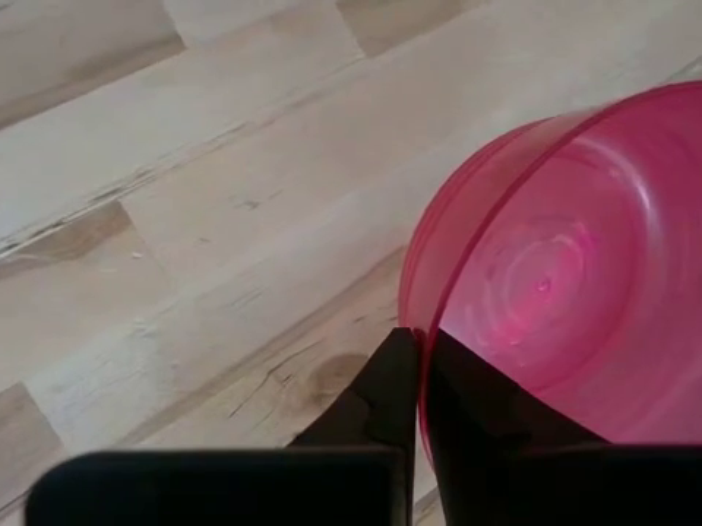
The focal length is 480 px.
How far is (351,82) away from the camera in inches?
9.13

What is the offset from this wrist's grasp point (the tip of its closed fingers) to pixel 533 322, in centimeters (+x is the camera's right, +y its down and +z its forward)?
(4.0, -0.1, 3.4)

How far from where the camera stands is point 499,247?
0.134m

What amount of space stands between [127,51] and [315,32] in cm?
8.4

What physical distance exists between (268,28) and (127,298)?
138 millimetres

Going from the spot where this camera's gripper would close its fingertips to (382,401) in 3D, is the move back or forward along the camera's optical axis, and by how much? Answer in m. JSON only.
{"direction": "back", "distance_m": 0.038}

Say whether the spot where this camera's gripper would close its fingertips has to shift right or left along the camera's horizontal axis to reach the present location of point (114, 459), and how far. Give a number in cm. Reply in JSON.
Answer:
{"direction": "left", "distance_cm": 3.3}

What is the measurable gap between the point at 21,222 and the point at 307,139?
0.396 feet

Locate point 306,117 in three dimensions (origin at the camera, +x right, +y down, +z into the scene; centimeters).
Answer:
(-2.1, -6.8, 22.4)

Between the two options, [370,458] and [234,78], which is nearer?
[370,458]

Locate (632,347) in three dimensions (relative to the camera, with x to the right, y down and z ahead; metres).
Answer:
(0.090, 0.027, 0.148)

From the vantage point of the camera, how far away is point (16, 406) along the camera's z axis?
18.1 centimetres

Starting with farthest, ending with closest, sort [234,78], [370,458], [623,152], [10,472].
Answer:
1. [234,78]
2. [10,472]
3. [623,152]
4. [370,458]

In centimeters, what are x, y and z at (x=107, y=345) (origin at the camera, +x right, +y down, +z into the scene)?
(-9.6, 3.3, 19.1)

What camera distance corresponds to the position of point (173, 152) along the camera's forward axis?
208mm

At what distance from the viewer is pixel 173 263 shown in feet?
0.661

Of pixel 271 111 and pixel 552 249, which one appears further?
pixel 271 111

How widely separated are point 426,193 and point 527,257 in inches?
4.00

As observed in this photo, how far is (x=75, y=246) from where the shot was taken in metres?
0.194

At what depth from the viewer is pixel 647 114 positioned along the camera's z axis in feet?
0.399

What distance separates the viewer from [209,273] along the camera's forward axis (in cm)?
20.4

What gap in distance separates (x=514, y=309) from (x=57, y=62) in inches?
8.11

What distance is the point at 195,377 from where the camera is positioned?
0.197 m

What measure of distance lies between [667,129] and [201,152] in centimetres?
17.4

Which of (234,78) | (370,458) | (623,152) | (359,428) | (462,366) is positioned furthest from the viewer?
(234,78)

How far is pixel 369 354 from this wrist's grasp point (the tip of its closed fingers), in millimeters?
108
